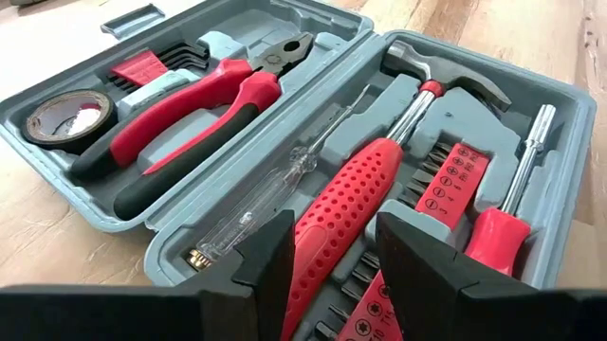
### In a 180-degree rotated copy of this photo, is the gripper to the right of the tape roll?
No

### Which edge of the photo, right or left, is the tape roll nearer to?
Left

